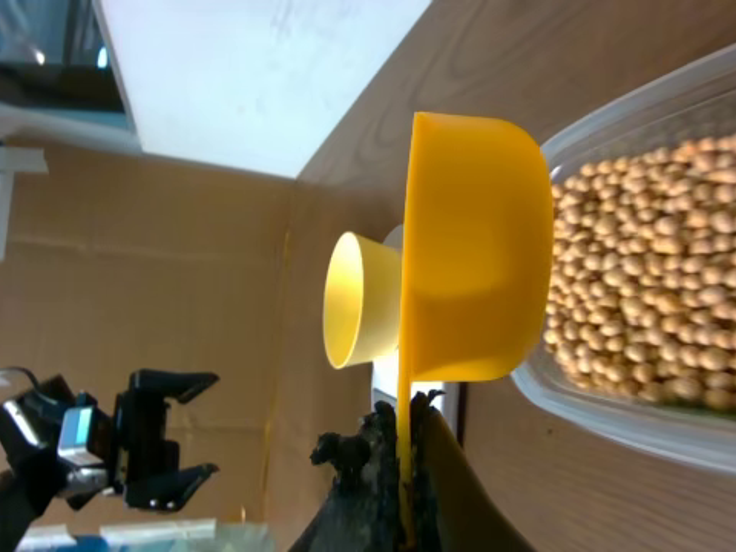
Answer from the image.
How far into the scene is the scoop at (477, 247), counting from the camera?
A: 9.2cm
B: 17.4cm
A

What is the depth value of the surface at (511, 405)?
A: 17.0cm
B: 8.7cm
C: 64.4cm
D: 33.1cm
D

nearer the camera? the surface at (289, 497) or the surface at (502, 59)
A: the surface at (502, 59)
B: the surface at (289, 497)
A

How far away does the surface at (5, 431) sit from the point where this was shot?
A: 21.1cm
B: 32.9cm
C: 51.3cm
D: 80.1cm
C

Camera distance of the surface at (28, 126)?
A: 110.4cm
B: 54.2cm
A

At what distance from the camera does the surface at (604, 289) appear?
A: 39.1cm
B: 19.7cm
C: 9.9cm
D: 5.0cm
B

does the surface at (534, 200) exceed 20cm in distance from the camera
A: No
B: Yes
A

